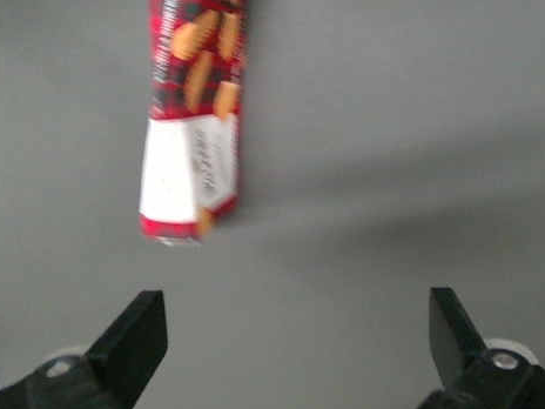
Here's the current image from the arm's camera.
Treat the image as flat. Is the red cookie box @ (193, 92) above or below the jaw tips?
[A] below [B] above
B
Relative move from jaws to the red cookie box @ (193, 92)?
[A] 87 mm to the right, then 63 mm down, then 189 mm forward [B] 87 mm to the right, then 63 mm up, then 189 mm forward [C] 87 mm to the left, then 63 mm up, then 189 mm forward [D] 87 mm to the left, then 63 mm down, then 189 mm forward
C
